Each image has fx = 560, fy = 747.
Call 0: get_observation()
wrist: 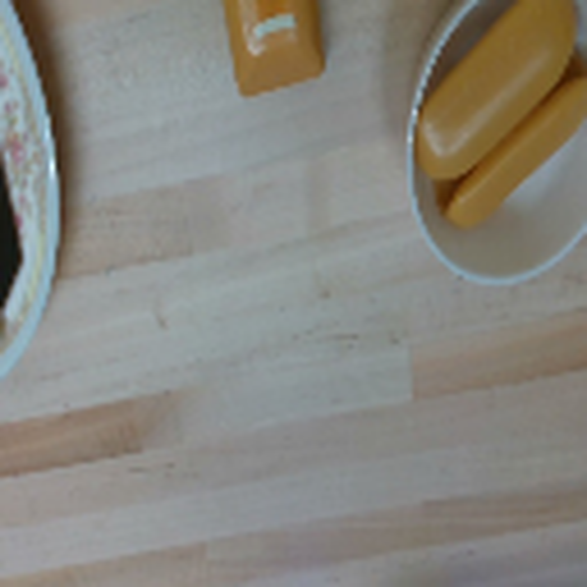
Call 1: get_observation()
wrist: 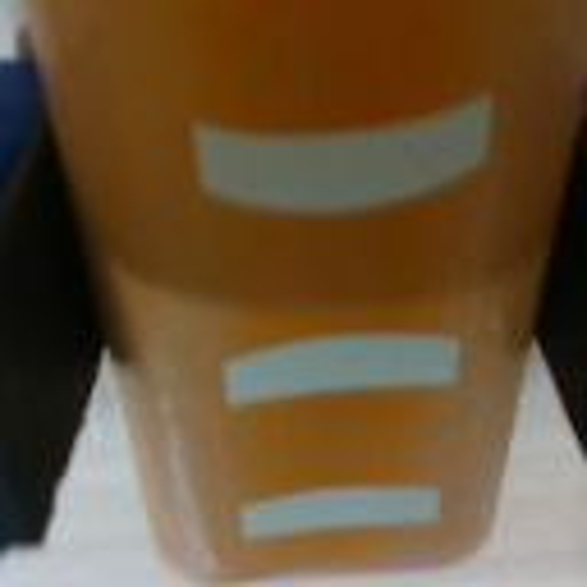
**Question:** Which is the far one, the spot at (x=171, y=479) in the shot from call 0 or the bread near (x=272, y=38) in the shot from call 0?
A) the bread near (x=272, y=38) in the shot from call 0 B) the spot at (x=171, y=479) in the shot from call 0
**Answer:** B

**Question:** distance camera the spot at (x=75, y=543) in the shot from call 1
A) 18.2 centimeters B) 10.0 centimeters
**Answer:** B

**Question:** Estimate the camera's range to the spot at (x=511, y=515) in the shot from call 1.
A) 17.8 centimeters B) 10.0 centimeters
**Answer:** B

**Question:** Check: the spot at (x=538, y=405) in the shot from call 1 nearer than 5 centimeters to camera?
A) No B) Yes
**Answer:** A

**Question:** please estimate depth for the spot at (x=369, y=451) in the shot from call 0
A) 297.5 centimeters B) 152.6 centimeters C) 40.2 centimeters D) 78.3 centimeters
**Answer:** C

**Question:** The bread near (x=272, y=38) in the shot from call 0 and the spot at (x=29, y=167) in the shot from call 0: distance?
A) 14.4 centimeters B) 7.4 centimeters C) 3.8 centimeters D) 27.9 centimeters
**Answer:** A

